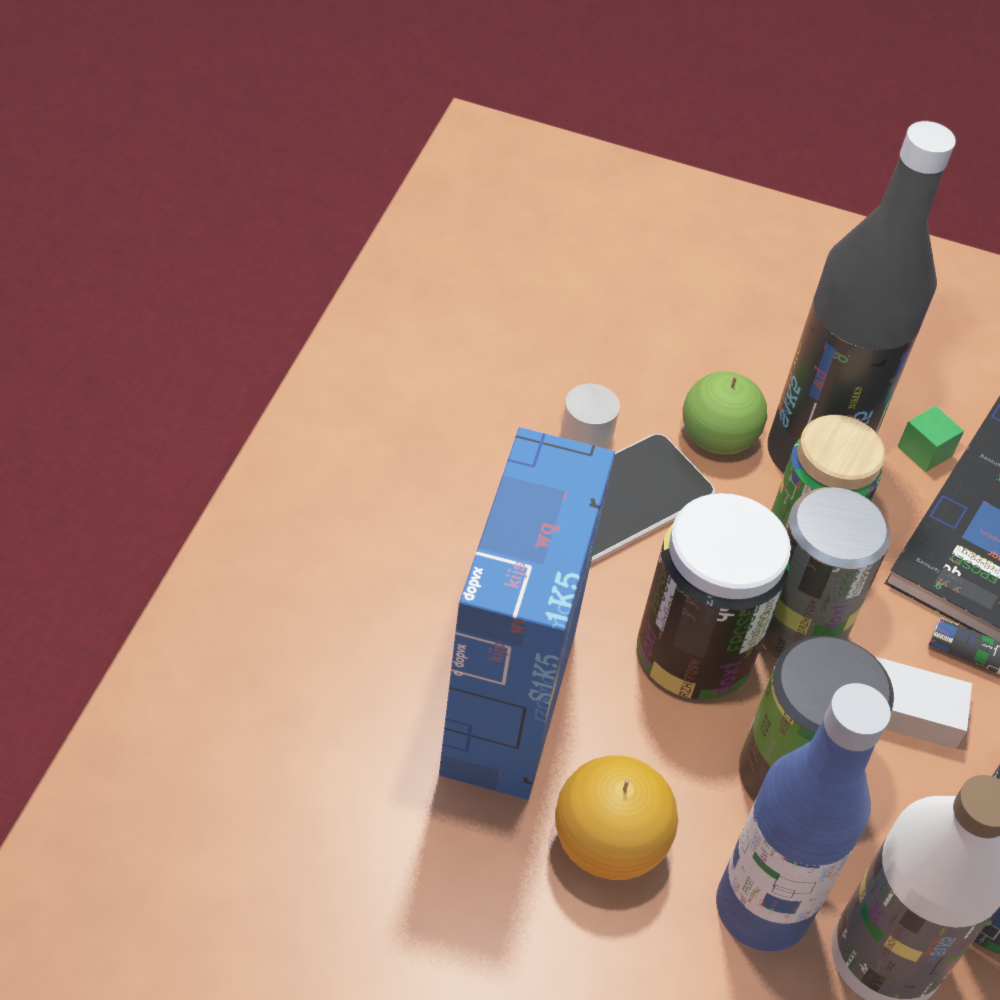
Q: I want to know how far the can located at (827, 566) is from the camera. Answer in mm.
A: 1024 mm.
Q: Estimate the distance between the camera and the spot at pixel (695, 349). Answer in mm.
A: 1300 mm.
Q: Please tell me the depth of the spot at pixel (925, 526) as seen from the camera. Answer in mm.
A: 1182 mm.
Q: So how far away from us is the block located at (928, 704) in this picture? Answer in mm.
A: 1076 mm.
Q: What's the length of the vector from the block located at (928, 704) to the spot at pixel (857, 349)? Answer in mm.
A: 244 mm.
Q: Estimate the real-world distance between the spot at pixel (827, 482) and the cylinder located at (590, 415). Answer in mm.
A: 190 mm.
